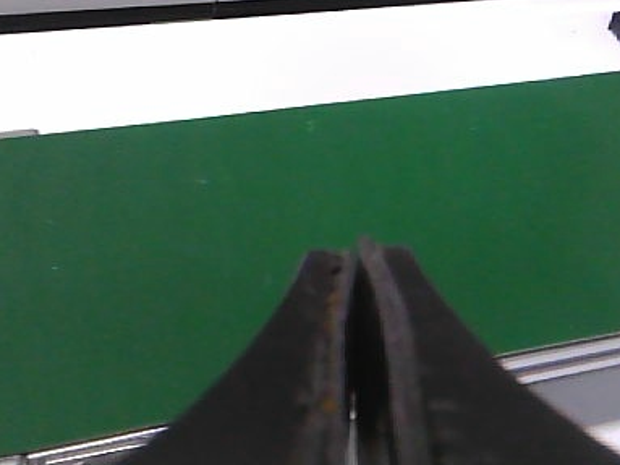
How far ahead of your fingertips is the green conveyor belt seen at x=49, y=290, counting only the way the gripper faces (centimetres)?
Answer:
Approx. 16.9 centimetres
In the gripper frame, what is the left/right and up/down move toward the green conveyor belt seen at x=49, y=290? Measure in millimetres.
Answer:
Left 113 millimetres / down 96 millimetres
